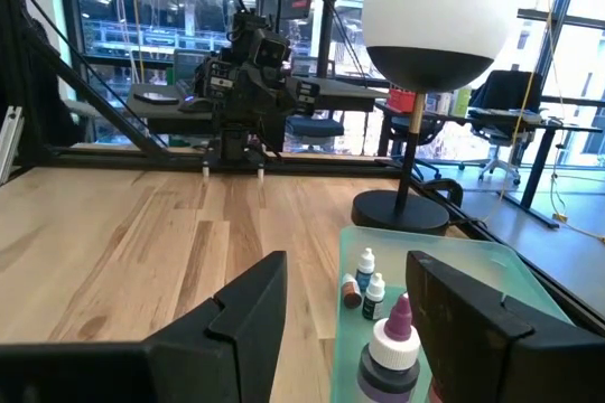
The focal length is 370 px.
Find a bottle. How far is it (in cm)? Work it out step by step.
Pixel: (375, 289)
Endpoints: (370, 319), (377, 273)
Apparent span = sqrt((377 - 370)**2 + (319 - 273)**2) = 47 px
True span ~ 4.8 cm
Depth = focal length * true span / apparent span = 370 * 4.8 / 47 = 37.8 cm
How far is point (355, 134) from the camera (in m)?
3.471
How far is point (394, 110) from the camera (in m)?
2.440
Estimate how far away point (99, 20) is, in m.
2.986
